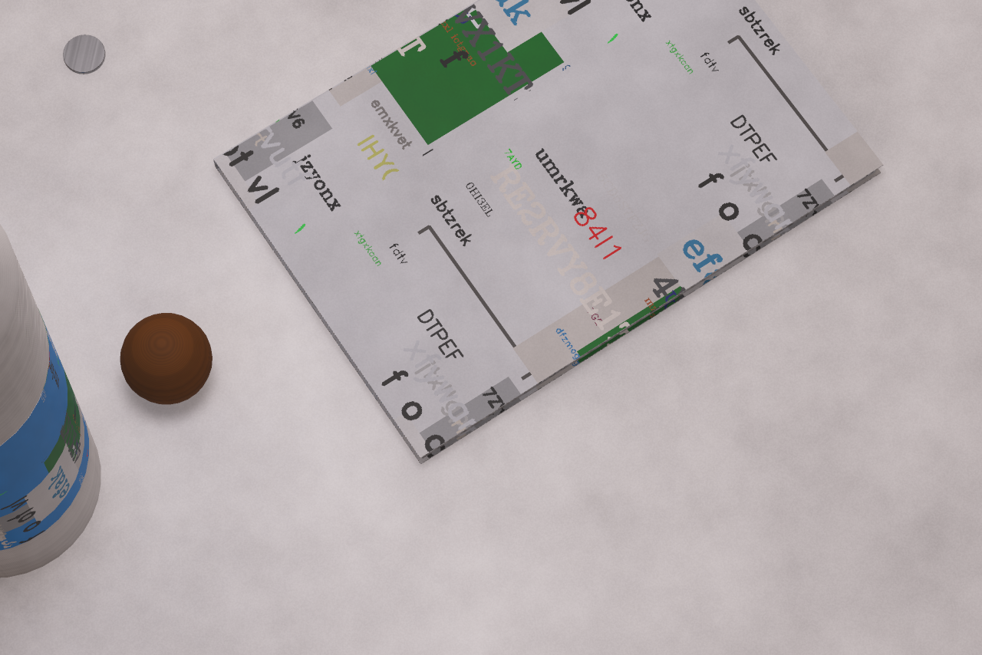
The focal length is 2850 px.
> Can you estimate how far the point at (802, 426) is from the ball located at (166, 358)? No need to be exact. Spell it out.
twenty-eight centimetres
> Can you estimate how far the coin located at (84, 54) is from the point at (542, 488)? No need to be exact. Spell it out.
twenty-nine centimetres
> Can you estimate how far the point at (551, 71) is from the point at (659, 136)? No need to be exact. Spell it out.
six centimetres
> Can you estimate how far the point at (41, 461) is from the point at (735, 216)? No need to be exact. Spell it out.
thirty-four centimetres
> Range to the point at (735, 216)? No need to be exact. Spell it out.
one hundred twenty-seven centimetres
> How far back from the lens is the coin located at (84, 54)? No need to be exact. Spell it out.
one hundred thirty-one centimetres
> Depth reading at the ball located at (166, 358)? No need to be exact. Spell it out.
one hundred twenty-two centimetres
